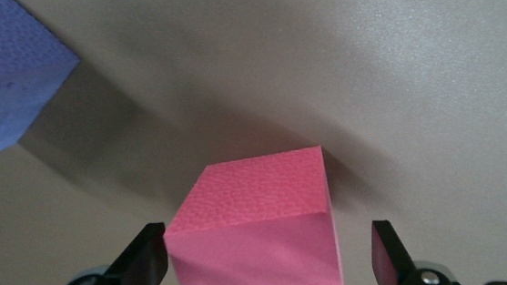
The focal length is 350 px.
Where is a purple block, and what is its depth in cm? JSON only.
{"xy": [37, 62], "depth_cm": 14.5}
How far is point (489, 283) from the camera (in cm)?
10.1
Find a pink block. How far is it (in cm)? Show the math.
Pixel: (251, 242)
Edge pixels: (171, 258), (334, 230)
Apparent span = √((334 − 171)² + (258 − 230)²) = 165 px
True span ≈ 5.8 cm
Distance from the camera = focal length × true span / apparent span = 350 × 5.8 / 165 = 12.3 cm
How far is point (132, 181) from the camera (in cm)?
18.3
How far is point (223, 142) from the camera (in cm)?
17.4
